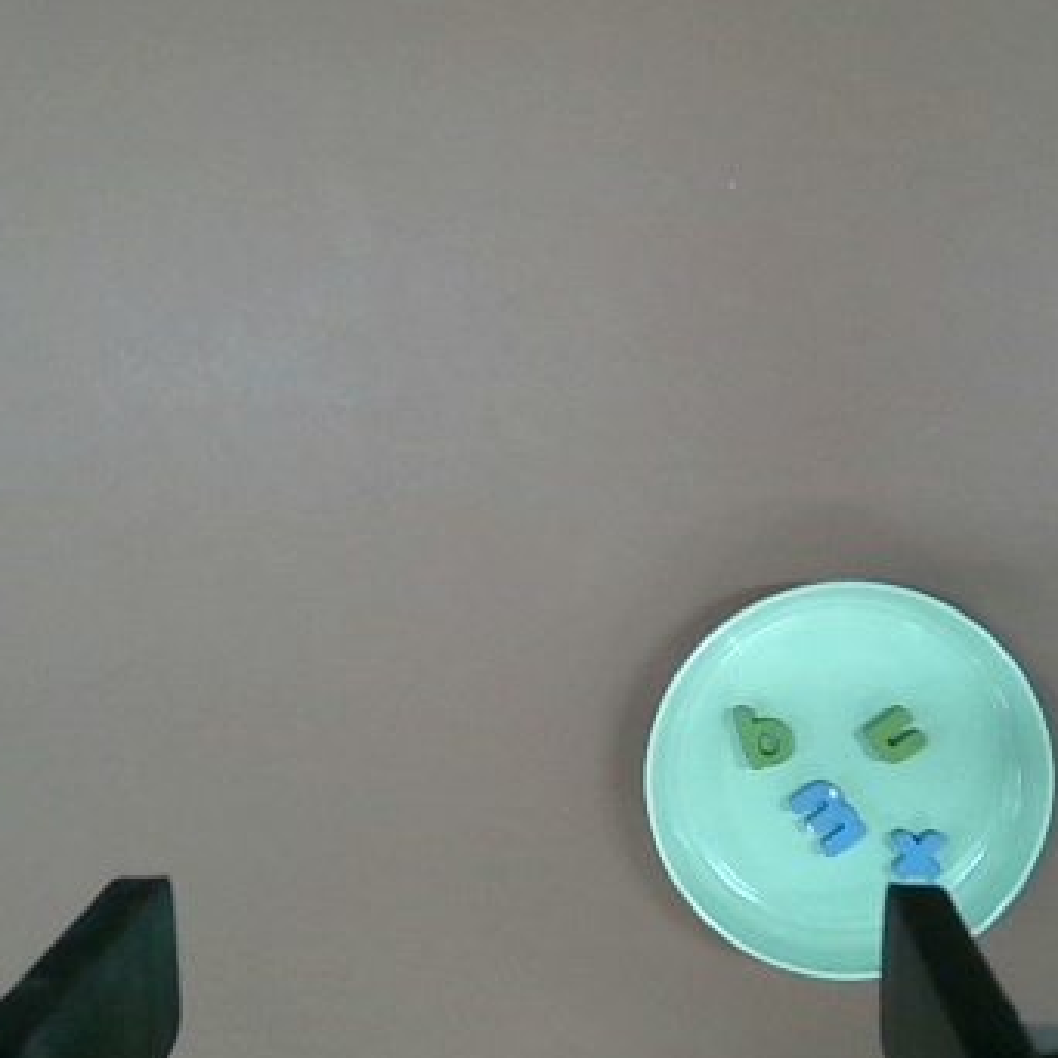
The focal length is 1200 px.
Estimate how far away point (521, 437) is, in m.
0.614
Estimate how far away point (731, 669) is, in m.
0.610
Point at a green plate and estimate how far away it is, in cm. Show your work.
Location: (966, 688)
Edges: (660, 854), (1037, 696)
Span in the image = √((1037 - 660)² + (854 - 696)²) = 409 px
Physical span ≈ 20.1 cm
Depth = focal length × physical span / span in the image = 1200 × 20.1 / 409 = 59.0 cm
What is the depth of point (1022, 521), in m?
0.608
